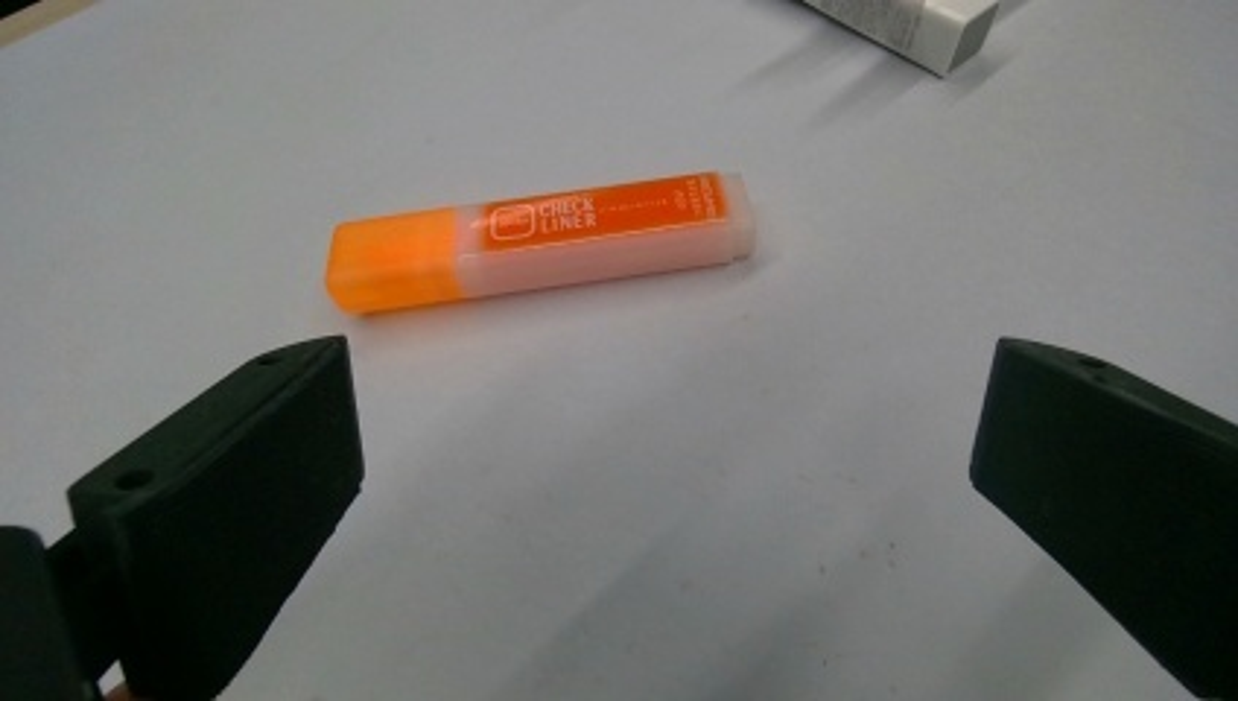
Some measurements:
Q1. Tell me the width of the orange highlighter in the real world. I need it in centimeters. No need to be exact. Leave out the unit.
A1. 3

Q2. The orange highlighter — depth, in centimeters? No need to be exact. Leave out the unit.
A2. 17

Q3. Okay, and how long is the orange highlighter, in centimeters? No need to be exact. Leave out the unit.
A3. 12

